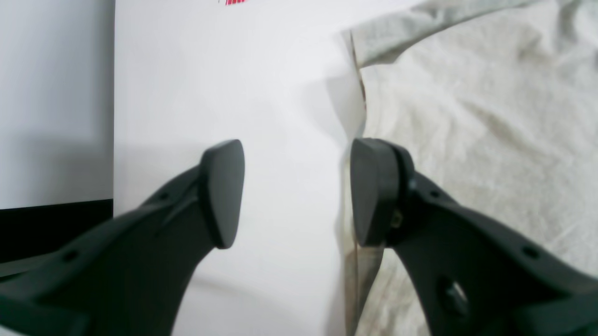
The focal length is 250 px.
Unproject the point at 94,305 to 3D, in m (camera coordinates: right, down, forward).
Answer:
(-0.044, 0.028, 0.052)

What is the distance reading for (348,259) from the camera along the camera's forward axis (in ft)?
0.71

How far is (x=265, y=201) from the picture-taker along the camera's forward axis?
0.25m

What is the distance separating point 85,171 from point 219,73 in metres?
0.34

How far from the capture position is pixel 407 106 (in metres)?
0.20

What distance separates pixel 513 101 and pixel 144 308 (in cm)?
23.8

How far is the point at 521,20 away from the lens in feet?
0.59

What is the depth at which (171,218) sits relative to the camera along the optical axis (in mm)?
73

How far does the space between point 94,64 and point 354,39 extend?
439 millimetres

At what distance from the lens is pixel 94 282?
2.06 inches

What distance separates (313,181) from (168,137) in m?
0.18

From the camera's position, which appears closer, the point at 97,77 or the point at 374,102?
the point at 374,102

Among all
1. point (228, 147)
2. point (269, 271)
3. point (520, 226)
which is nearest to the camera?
point (228, 147)

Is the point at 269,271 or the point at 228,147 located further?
the point at 269,271

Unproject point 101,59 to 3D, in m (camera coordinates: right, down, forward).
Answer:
(-0.339, -0.186, 0.420)

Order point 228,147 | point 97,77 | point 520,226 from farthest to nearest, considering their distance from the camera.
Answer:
point 97,77
point 520,226
point 228,147

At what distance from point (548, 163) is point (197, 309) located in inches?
13.51

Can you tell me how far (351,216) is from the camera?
217mm

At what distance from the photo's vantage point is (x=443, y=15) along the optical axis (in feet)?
0.65

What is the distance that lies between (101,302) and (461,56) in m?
0.24

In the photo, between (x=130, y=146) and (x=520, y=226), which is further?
(x=130, y=146)

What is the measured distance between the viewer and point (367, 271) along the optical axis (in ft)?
0.69

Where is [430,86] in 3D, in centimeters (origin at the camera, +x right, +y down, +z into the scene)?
(9.9, -6.7, 19.9)
